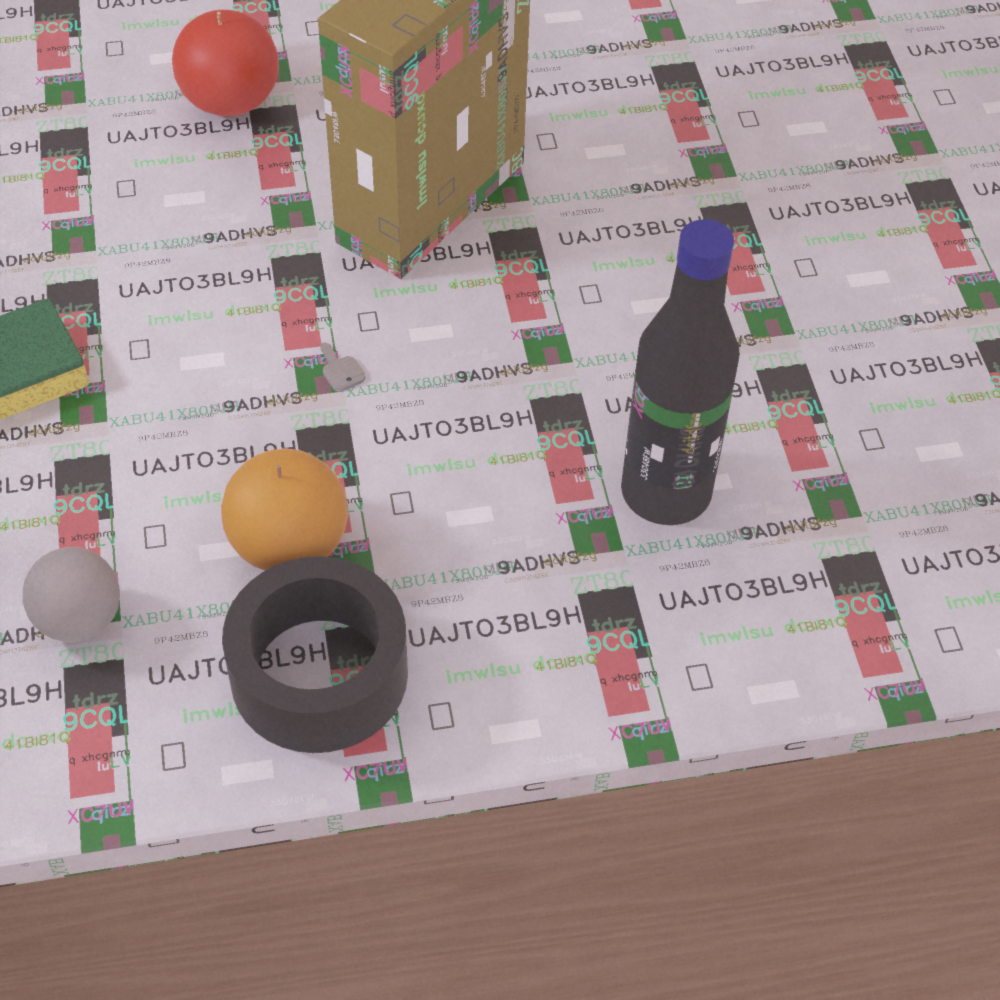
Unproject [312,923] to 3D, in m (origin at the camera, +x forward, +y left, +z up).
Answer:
(1.874, 0.198, -0.448)

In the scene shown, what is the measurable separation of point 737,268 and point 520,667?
0.370 meters

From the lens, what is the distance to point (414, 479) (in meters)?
1.160

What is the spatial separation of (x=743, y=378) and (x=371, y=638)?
1.070ft

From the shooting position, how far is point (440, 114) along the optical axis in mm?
1189

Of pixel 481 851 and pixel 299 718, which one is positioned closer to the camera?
pixel 299 718

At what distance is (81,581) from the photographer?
1045mm

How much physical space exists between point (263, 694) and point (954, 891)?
1.138 metres

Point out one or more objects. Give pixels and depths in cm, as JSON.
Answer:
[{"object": "ball", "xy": [71, 594], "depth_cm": 104.1}]

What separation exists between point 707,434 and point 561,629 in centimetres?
15.0

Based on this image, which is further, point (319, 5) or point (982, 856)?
point (982, 856)

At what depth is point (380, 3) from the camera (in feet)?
3.702

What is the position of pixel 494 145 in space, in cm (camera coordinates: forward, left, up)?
(128.0, 0.4, 25.6)

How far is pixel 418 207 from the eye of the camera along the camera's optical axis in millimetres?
1230

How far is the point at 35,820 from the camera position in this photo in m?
1.013

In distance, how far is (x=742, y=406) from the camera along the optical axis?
120.2 cm

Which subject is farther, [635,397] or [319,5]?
[319,5]

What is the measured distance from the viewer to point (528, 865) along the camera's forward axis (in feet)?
6.291
